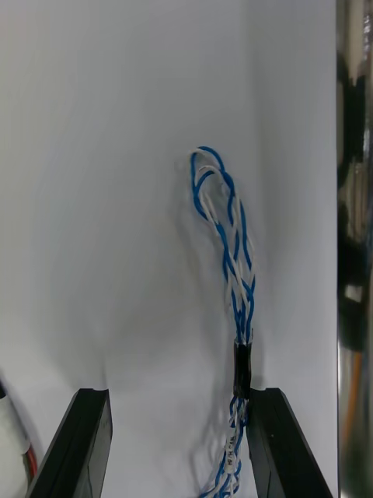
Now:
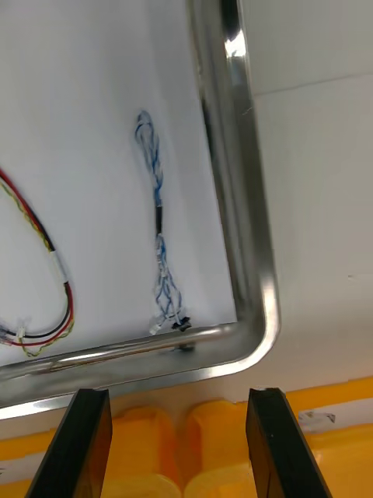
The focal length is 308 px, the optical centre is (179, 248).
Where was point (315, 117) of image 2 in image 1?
out of view
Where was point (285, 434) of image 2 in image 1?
on the gripper
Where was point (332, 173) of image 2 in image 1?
out of view
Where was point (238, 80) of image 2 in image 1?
out of view
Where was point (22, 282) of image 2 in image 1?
out of view
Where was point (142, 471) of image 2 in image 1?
out of view
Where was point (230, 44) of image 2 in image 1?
out of view
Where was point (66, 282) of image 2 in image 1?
[28, 447]
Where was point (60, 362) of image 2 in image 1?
out of view
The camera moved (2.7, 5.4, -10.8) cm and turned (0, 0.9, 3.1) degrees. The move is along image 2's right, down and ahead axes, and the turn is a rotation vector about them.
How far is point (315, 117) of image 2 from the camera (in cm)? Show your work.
Same point in image 1: out of view, so can't triangulate
Depth ~ 20.0 cm
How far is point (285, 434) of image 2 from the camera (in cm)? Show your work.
Same point in image 1: it moves with the camera, so can't triangulate
Depth ~ 8.1 cm
